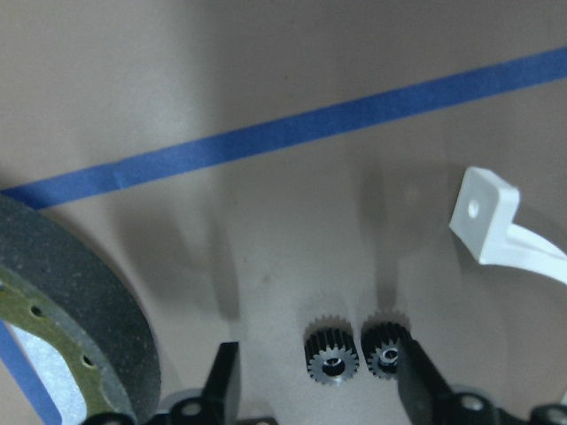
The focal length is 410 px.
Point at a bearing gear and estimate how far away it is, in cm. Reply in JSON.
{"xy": [331, 356], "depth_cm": 16.5}
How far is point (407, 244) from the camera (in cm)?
15.7
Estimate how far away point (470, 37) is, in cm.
13.0
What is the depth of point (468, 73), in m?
0.13
